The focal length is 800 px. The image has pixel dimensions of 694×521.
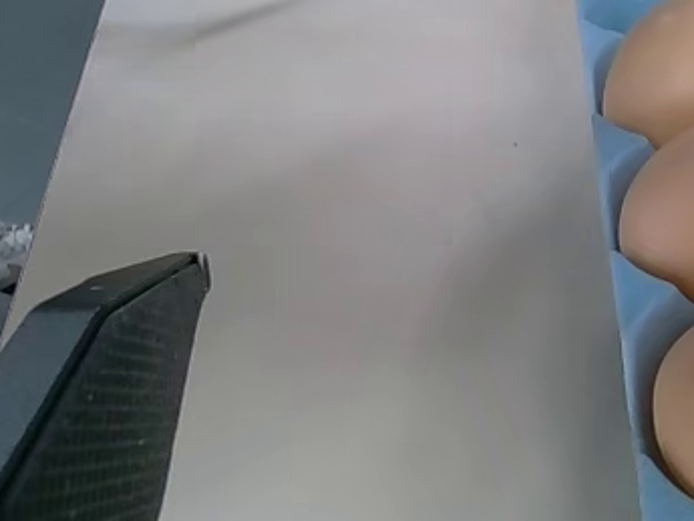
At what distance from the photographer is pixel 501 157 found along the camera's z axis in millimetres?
247

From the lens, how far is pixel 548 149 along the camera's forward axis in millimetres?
243

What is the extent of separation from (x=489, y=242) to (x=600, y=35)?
0.215 feet

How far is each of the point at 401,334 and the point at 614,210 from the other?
0.069 m

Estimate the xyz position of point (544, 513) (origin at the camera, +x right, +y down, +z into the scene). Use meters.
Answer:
(0.044, 0.057, 0.176)

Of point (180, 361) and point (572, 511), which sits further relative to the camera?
point (572, 511)

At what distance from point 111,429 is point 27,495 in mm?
14

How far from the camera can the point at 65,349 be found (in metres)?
0.073

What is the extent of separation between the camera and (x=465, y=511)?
181 mm

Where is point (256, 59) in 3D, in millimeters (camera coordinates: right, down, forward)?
(-35, -80, 316)

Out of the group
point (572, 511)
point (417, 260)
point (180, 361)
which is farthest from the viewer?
point (417, 260)

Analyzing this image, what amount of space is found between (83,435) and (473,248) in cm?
16.8

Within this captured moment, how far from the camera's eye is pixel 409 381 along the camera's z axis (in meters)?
0.205

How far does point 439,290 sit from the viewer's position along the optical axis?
0.724ft

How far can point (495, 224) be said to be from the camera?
0.757ft

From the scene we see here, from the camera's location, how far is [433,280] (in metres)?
0.223

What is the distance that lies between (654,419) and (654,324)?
1.9cm

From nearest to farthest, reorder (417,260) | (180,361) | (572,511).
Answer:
1. (180,361)
2. (572,511)
3. (417,260)

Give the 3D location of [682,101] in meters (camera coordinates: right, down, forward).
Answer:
(0.078, -0.037, 0.176)

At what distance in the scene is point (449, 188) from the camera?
244 millimetres

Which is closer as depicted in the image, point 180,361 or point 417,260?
point 180,361

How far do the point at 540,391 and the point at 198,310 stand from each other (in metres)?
0.115
